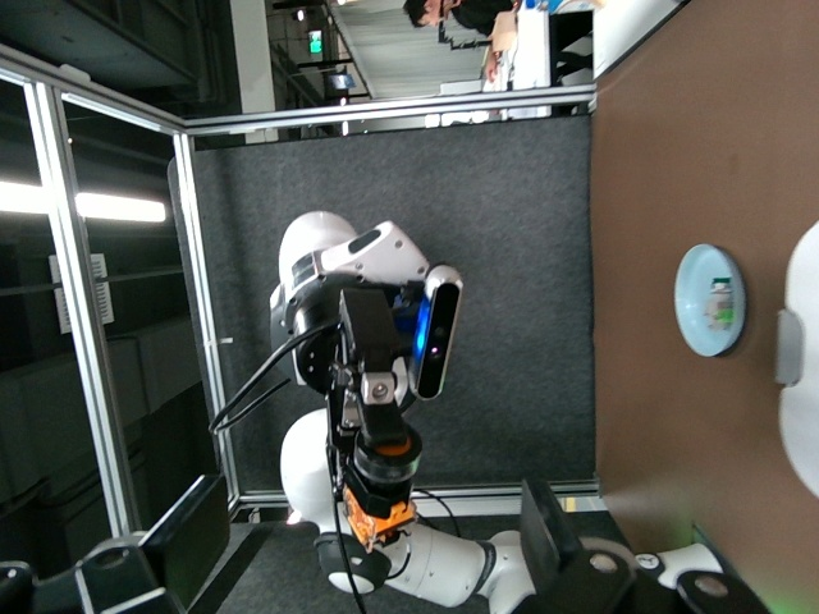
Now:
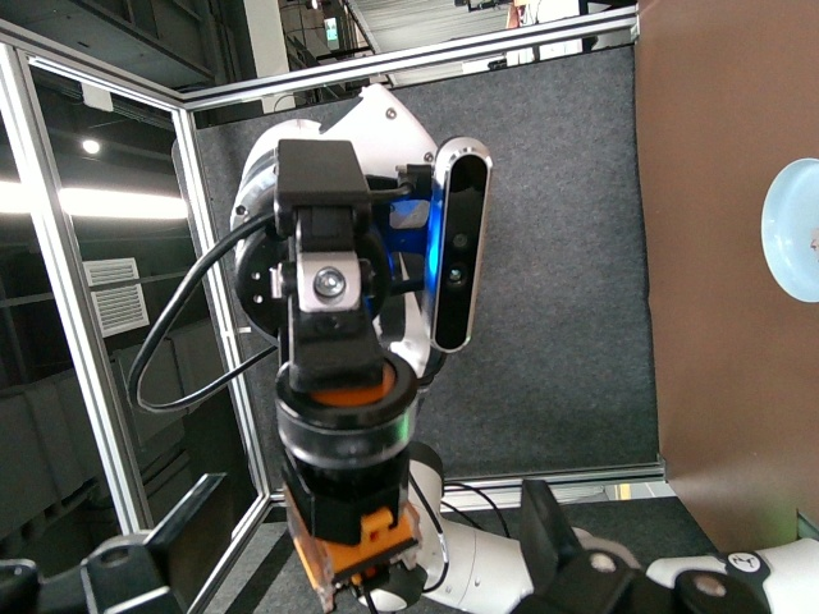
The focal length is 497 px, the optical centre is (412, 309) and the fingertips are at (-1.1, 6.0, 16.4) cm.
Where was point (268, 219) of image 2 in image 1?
[325, 327]
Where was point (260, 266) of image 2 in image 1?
[315, 350]
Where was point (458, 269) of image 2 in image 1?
[436, 347]
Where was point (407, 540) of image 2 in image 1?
[409, 519]
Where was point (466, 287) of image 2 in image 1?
[441, 358]
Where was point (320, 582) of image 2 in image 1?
[366, 537]
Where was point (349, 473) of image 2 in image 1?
[388, 485]
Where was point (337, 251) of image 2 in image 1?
[382, 371]
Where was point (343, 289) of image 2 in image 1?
[386, 393]
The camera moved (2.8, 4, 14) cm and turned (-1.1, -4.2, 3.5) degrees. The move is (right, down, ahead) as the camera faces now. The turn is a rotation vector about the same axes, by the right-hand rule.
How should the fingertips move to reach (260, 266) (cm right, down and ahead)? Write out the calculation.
Same point in image 1: (315, 350)
Lens distortion: small
With the camera's turn undone = (315, 350) rotated by (1.1, 4.2, -3.5) degrees = (355, 345)
Parallax in x = 355 − 260 = 95 px
Pixels from centre = 355 − 412 = -57 px
Depth = (focal length × move right − pixels from centre × move ahead) / parallax = (497 × 2.8 − (-57) × 14) / 95 = (1391.6 − (-798)) / 95 = 2189.6 / 95 = 23.0 cm
Right of the camera = (x − centre x) × depth / focal length = (260 − 412) × 23.0 / 497 = -7.0 cm
Down from the camera = (y − centre y) × depth / focal length = (266 − 309) × 23.0 / 497 = -2.0 cm
From the fingertips = (right, down, depth) − fingertips = (-7.0, -2.0, 23.0) − (-1.1, 6.0, 16.4) = (-5.9, -8.0, 6.6) cm
Would closing now pinch that exact spot? no
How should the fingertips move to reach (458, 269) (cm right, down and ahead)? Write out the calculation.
Same point in image 1: (436, 347)
Lens distortion: small
With the camera's turn undone = (436, 347) rotated by (1.1, 4.2, -3.5) degrees = (475, 335)
Parallax in y = 335 − 269 = 66 px
Pixels from centre = 335 − 309 = 26 px
Depth = (focal length × move down − pixels from centre × move ahead) / parallax = (497 × 4 − 26 × 14) / 66 = (1988 − 364) / 66 = 1624 / 66 = 24.6 cm
Right of the camera = (x − centre x) × depth / focal length = (458 − 412) × 24.6 / 497 = 2.3 cm
Down from the camera = (y − centre y) × depth / focal length = (269 − 309) × 24.6 / 497 = -2.0 cm
From the fingertips = (right, down, depth) − fingertips = (2.3, -2.0, 24.6) − (-1.1, 6.0, 16.4) = (3.4, -8.0, 8.2) cm
Would closing now pinch that exact spot? no
